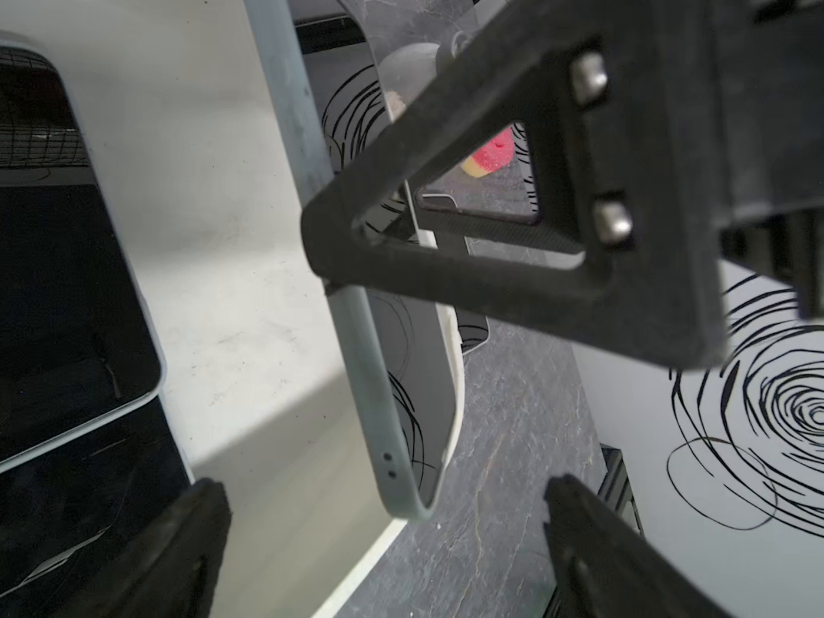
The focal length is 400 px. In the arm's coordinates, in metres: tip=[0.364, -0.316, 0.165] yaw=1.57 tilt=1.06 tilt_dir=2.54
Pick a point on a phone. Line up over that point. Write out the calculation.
Phone: pixel (299, 114)
Spot straight below the gripper: (186, 456)
Error right in the image ≈ -0.033 m (measured parallel to the ground, though from here the point appears right of the landing spot)
Error up in the image ≈ 0.083 m
Image right, in the arm's axes = (cos(yaw), sin(yaw)) = (cos(1.57), sin(1.57)) = (0.001, 1.000)
Image up, in the arm's axes = (-sin(yaw), cos(yaw)) = (-1.000, 0.001)
Move = error right · image right + error up · image up = -0.033 · (0.001, 1.000) + 0.083 · (-1.000, 0.001) = (-0.083, -0.033) m
Target = tip + move = (0.364, -0.316) + (-0.083, -0.033) = (0.281, -0.349) m
Length of the move = √((-0.083)² + (-0.033)²) = 0.089 m
Already lined up (within 0.02 m)? 0.089 ≥ 0.02, so no
